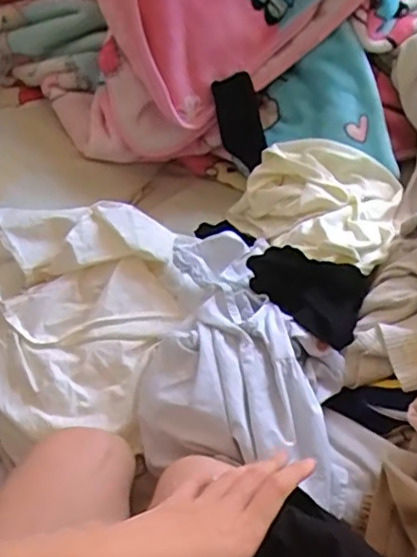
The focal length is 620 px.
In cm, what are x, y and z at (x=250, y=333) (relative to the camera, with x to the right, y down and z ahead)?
(4.1, 5.3, 58.8)

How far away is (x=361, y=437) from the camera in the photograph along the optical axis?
578 mm

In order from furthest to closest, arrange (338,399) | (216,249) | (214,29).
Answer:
(214,29), (216,249), (338,399)

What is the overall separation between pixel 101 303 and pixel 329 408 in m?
0.27

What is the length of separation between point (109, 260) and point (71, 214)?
0.233 feet

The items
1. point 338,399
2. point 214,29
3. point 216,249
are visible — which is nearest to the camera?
point 338,399

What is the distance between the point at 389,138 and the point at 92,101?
0.40m

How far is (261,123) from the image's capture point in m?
0.84

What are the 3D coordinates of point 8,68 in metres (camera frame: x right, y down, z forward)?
(-0.276, -0.289, 0.867)

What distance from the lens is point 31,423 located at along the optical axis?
2.038ft

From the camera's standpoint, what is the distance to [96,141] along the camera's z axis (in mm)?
821

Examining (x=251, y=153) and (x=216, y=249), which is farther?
(x=251, y=153)

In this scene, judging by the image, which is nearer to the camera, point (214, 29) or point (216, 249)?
point (216, 249)

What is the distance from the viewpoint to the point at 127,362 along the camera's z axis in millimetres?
641

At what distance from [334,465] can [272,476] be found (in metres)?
0.14

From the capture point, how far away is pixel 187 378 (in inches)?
22.43

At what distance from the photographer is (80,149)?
0.85 m

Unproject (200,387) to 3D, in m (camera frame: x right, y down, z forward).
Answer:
(-0.007, 0.098, 0.551)

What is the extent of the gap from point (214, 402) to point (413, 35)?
58.7 cm

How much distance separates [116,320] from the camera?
66.9 cm

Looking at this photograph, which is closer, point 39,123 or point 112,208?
point 112,208

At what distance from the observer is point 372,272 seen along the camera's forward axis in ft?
2.33

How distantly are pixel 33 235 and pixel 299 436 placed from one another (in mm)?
372
